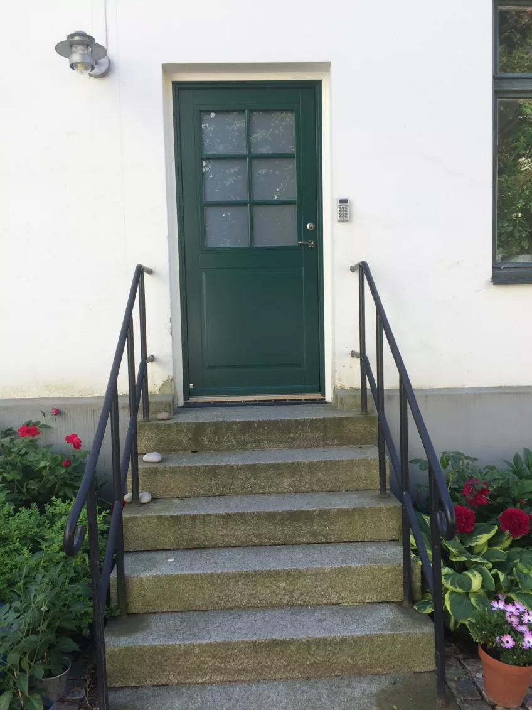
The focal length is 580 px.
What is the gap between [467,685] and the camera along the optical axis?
2.46m

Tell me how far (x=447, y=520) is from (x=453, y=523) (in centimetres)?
3

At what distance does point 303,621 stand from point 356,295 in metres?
2.01

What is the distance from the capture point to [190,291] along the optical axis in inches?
157

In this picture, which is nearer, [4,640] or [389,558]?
[4,640]

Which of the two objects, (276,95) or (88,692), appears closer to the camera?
(88,692)

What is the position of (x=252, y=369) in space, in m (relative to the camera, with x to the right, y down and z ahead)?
(-0.09, 0.10, 4.05)

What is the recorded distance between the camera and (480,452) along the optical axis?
381 cm

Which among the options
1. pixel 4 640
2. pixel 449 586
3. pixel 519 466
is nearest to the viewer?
pixel 4 640

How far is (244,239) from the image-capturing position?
402cm

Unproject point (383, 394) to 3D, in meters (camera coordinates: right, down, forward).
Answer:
(0.65, 0.22, 3.23)

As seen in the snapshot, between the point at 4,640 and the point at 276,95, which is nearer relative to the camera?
the point at 4,640

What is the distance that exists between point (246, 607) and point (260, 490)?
641 mm

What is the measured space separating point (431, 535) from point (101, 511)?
6.26 feet

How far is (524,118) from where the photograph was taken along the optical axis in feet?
13.1

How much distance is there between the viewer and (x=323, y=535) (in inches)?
117

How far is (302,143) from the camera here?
3926mm

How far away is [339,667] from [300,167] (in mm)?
2984

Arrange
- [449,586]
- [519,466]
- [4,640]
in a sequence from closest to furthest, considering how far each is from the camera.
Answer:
[4,640]
[449,586]
[519,466]

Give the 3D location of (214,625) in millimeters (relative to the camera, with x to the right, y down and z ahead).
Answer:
(-228, 1204, 2594)

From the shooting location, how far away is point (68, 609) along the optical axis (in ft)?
8.06

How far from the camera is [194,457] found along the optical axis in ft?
11.0

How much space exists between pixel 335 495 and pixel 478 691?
3.60ft
